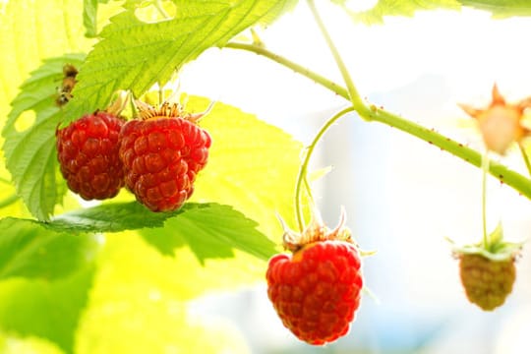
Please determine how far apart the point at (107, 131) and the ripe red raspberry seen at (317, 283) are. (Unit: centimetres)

5.5 cm

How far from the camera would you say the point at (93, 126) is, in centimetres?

29.9 cm

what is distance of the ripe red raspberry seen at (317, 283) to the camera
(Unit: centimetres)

29.1 cm

